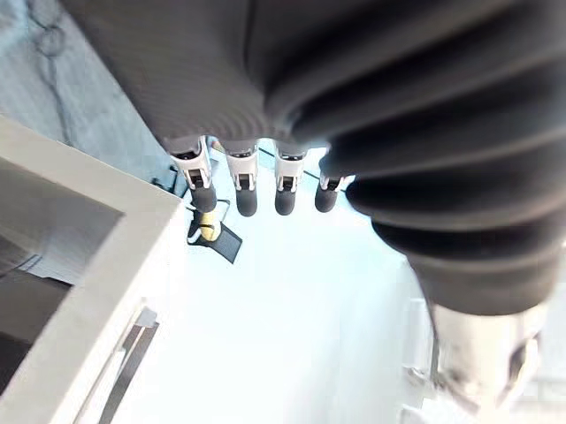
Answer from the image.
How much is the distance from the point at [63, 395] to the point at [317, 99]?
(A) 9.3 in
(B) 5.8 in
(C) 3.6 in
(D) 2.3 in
(A)
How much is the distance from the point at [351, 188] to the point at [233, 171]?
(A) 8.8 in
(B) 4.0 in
(B)
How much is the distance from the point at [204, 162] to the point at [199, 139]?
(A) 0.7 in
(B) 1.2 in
(B)
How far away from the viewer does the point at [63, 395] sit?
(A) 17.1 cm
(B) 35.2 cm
(A)
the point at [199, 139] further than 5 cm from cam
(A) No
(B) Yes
(B)
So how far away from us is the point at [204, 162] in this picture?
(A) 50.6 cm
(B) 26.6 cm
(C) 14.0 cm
(C)
